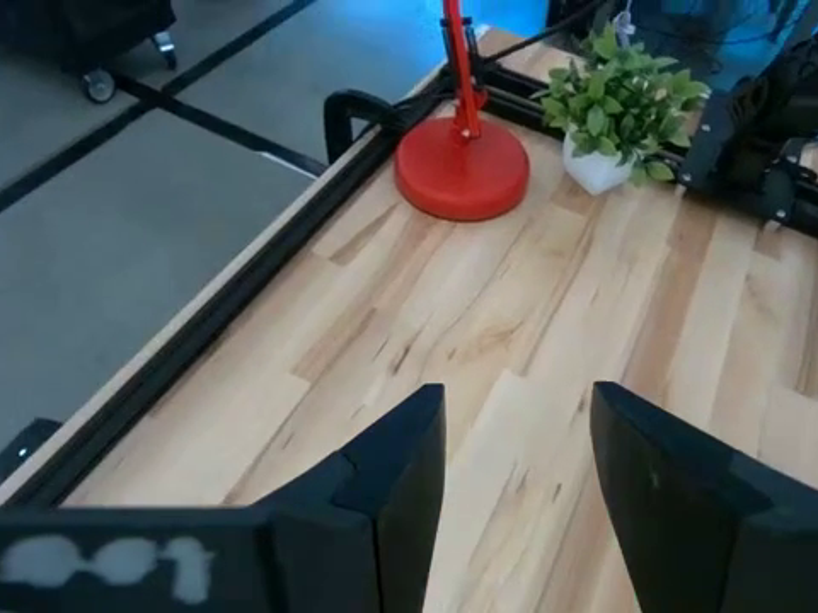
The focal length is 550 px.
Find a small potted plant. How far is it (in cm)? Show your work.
Pixel: (619, 103)
Edges: (579, 183), (649, 54)
Span in the image = √((649 − 579)² + (183 − 54)²) = 147 px
Physical span ≈ 14.7 cm
Distance = focal length × physical span / span in the image = 550 × 14.7 / 147 = 55.0 cm
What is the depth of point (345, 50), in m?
2.293
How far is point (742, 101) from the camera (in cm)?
58.6
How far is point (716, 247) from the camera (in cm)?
59.2
